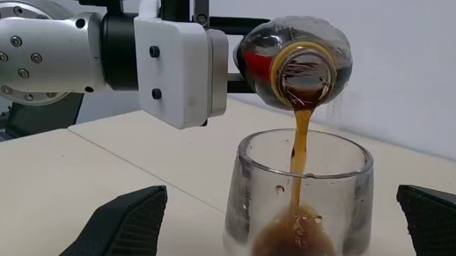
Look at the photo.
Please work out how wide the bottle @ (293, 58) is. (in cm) 5 cm.
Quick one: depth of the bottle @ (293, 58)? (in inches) 6 in.
